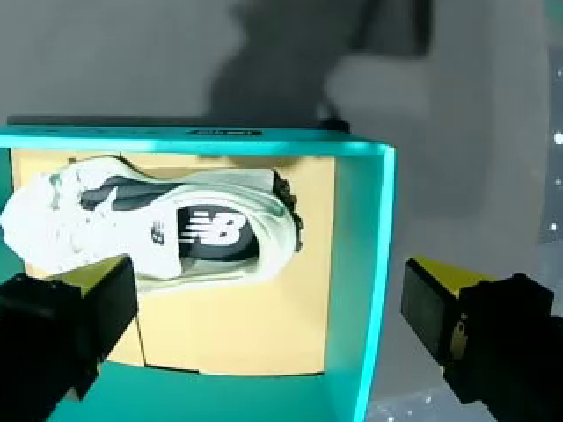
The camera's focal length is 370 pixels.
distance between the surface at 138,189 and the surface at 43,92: 7.0in
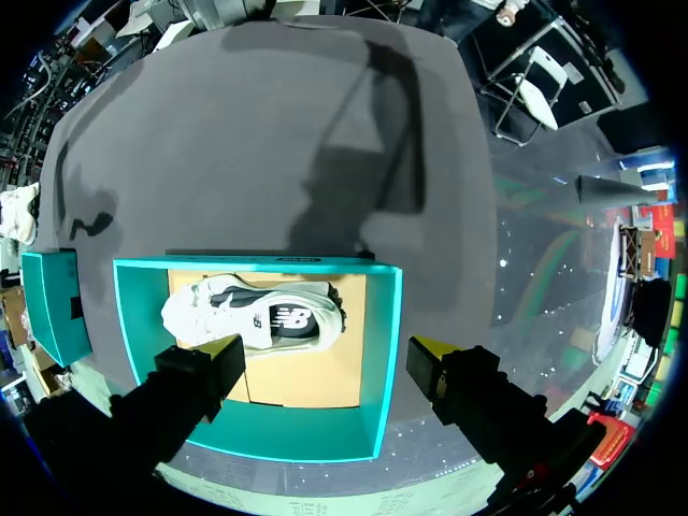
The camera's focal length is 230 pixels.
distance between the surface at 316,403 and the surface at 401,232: 13.7in
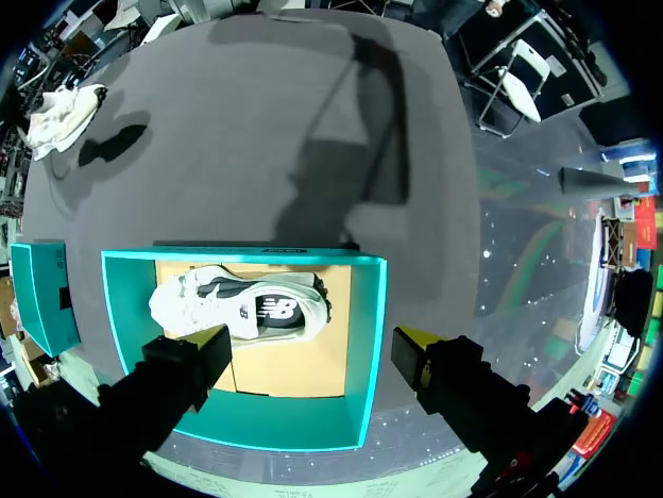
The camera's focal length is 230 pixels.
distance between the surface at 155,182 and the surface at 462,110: 26.5in
